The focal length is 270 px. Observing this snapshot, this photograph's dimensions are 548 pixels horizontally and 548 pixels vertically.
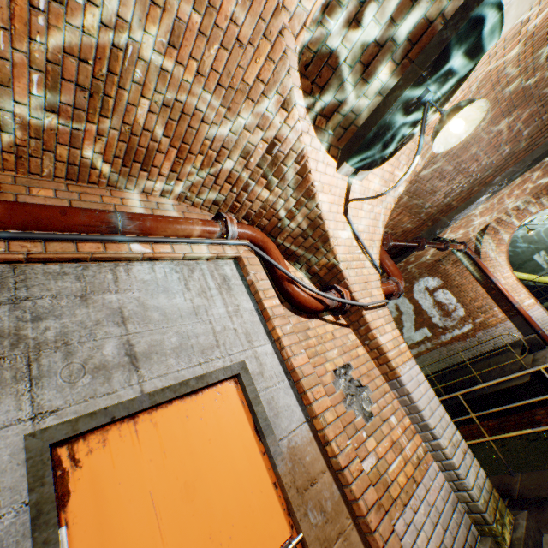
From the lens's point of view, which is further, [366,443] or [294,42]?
[366,443]

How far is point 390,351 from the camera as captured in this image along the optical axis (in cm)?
310

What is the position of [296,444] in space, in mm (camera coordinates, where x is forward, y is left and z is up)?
(1969, -163, -1227)

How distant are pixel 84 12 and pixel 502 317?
12.7 metres

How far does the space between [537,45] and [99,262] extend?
5.42m

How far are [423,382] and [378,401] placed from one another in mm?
699

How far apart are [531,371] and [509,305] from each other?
23.0 feet

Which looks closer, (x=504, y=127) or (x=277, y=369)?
(x=277, y=369)

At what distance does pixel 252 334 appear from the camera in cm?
232

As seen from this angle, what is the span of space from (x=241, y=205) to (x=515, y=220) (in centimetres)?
1076

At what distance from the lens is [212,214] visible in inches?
122

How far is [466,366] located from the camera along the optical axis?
10516 millimetres

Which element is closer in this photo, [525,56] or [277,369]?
[277,369]

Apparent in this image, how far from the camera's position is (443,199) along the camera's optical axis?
5988 millimetres

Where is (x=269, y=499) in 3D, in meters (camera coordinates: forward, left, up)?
(1.69, 0.03, -1.39)

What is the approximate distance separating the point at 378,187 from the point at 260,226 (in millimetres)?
1739

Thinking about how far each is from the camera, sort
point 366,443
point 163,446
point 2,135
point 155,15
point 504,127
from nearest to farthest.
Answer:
point 163,446
point 155,15
point 2,135
point 366,443
point 504,127

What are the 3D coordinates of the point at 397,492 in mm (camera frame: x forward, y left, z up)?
(2320, -1048, -1853)

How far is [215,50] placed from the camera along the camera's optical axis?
6.28 ft

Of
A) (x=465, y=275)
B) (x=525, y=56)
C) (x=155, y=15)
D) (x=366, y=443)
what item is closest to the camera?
(x=155, y=15)

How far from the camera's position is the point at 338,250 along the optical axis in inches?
124

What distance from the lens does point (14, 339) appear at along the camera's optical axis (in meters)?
1.43

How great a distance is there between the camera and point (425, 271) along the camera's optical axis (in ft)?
37.6
